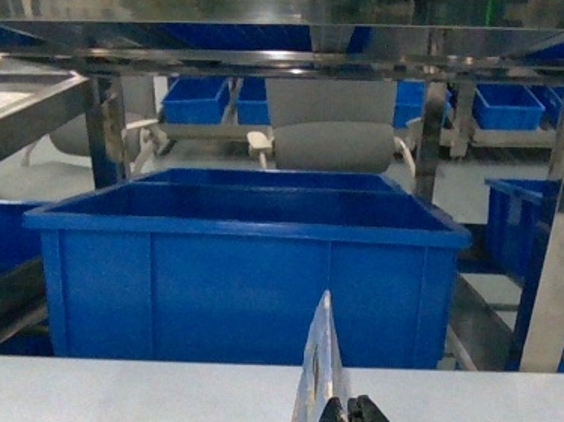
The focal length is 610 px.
<question>How far away from the viewer does the spot at (465, 412) sit?</question>
<answer>0.52m or so.</answer>
<question>Report the depth value at the spot at (121, 140).</question>
<answer>It's roughly 1.28m from the lens.</answer>
<question>camera to the spot at (432, 174) distance pls</question>
<answer>I'd say 1.22m.</answer>
<question>So how far away from us is the spot at (66, 305) in this picture?</question>
<answer>The camera is 0.65m from the spot at (66, 305).</answer>
<question>Estimate the camera's range to the spot at (103, 141).</question>
<answer>That's 1.26m.</answer>
<question>If I'm looking through this camera, how far away is the spot at (282, 144)?</question>
<answer>I'd estimate 1.92m.</answer>
<question>Let me check the distance from the spot at (282, 144) to the spot at (121, 140).</question>
<answer>Around 0.72m, point to point.</answer>
